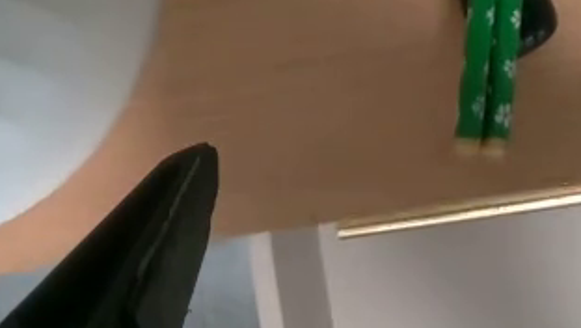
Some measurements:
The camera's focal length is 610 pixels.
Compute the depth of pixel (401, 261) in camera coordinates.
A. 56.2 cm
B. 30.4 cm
A

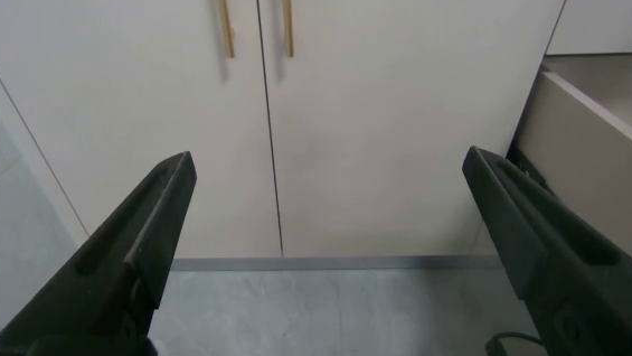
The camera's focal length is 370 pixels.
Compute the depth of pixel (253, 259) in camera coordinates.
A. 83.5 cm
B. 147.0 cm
A

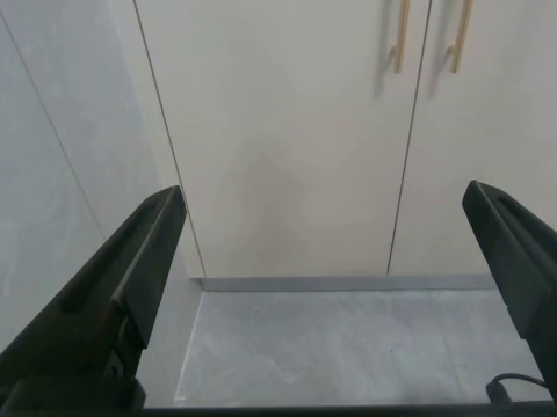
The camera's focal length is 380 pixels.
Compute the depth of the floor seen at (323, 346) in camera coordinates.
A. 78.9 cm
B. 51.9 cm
A

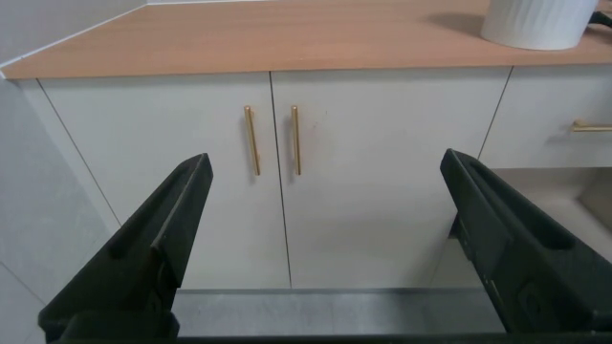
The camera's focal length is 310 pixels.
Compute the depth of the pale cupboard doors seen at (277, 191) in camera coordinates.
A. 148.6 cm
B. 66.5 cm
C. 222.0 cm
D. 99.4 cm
B

